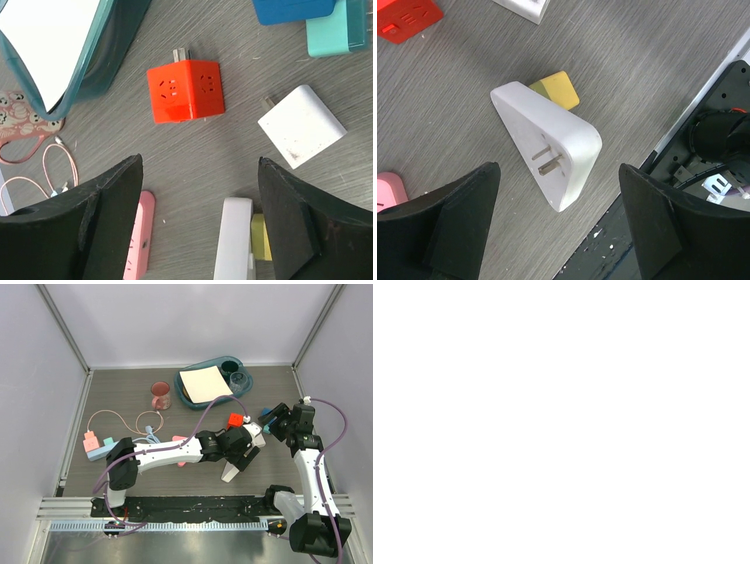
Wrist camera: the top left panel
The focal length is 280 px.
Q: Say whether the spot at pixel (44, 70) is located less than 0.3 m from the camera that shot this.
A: No.
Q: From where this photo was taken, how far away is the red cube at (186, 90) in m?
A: 0.274 m.
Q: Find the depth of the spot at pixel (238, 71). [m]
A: 0.297 m.
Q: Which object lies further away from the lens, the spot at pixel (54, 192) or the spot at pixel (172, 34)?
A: The spot at pixel (54, 192).
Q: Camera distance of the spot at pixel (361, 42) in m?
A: 0.200 m.
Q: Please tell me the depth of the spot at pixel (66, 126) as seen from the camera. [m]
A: 0.550 m.
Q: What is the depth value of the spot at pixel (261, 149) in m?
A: 0.297 m.
